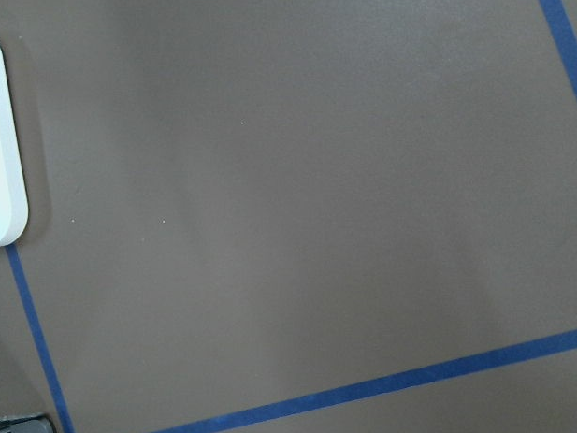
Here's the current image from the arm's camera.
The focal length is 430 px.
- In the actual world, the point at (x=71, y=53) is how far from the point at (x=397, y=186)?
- About 9.9 in, straight-line.
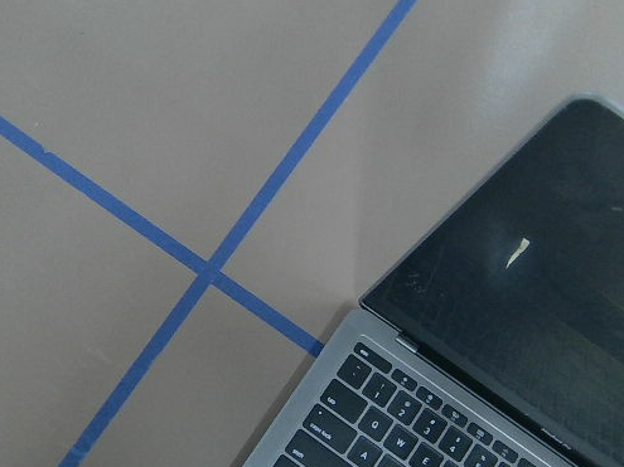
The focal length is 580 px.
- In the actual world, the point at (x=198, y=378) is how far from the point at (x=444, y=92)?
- About 10.0 in, straight-line.
